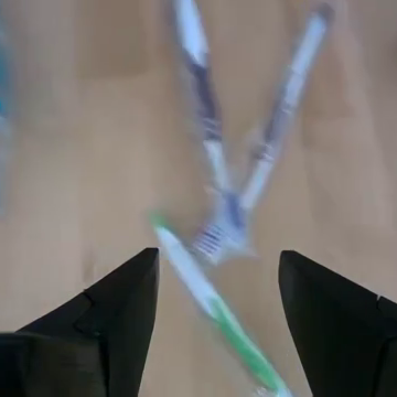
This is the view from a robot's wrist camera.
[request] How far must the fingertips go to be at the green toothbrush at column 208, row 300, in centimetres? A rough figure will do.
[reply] ~11 centimetres
